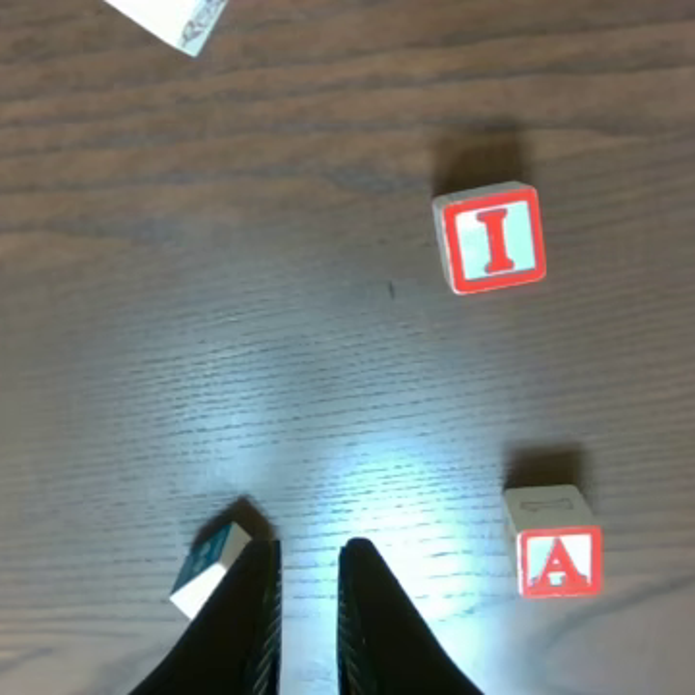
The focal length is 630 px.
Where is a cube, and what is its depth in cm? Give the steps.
Position in the image: (558, 539)
Edge pixels: (552, 487), (558, 595)
Size in pixels = √((558 − 552)² + (595 − 487)²) = 108 px
True size ≈ 4.0 cm
Depth = focal length × true size ÷ size in pixels = 630 × 4.0 ÷ 108 = 23.3 cm
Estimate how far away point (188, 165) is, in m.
0.229
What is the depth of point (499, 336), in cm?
23.8
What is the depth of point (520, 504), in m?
0.246
